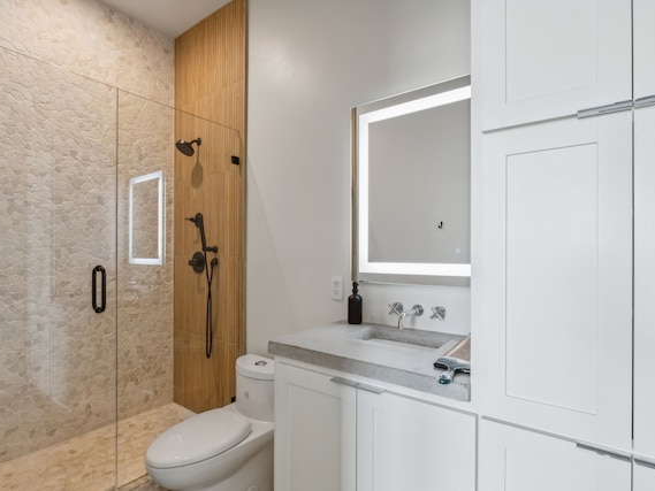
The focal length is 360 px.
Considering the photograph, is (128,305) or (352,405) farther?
(128,305)

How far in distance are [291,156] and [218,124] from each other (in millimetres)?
663

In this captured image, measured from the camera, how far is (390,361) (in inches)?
44.3

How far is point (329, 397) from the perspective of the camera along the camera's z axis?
3.99 feet

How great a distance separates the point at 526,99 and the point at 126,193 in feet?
7.15

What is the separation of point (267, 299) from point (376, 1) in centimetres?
165

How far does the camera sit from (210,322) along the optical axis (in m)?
2.36

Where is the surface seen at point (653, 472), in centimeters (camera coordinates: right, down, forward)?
(66, 46, 73)

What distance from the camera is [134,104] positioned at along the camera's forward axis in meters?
2.32

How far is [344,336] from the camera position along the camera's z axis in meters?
1.49

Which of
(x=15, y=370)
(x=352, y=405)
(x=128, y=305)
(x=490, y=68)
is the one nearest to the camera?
(x=490, y=68)

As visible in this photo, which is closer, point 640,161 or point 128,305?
point 640,161

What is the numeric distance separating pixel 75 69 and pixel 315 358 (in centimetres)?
233

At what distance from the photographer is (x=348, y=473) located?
118cm

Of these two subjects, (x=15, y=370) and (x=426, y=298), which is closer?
(x=426, y=298)

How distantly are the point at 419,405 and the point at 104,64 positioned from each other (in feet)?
8.91

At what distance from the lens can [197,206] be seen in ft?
7.68

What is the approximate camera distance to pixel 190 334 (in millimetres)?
2423

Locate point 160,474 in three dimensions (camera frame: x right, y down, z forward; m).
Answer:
(-0.67, 0.92, 1.46)

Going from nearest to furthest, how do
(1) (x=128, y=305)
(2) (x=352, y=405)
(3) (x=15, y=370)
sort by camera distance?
(2) (x=352, y=405), (3) (x=15, y=370), (1) (x=128, y=305)

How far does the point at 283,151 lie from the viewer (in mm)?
2093

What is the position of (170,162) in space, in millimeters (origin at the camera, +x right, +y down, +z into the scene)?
(-1029, -544, 2397)

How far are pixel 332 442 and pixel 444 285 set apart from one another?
0.74 m
